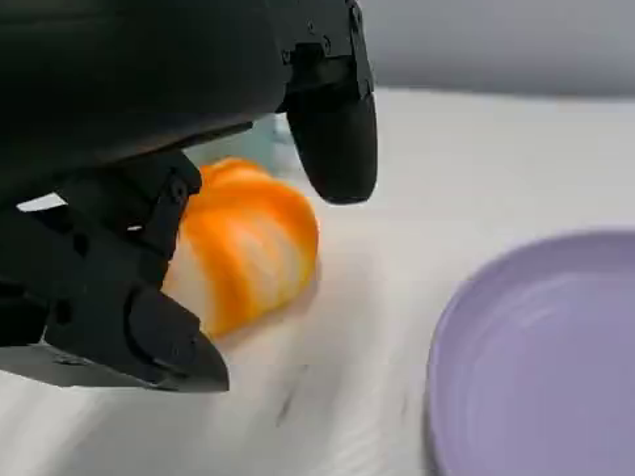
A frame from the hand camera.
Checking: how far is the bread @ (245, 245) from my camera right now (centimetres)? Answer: About 21.1 cm from the camera.
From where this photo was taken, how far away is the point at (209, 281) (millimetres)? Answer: About 203 mm from the camera.
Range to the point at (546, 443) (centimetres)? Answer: Maybe 18.4 cm.
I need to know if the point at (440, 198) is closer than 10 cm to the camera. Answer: No.
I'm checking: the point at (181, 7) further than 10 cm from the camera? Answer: No.
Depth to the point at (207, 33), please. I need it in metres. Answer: Roughly 0.074 m.
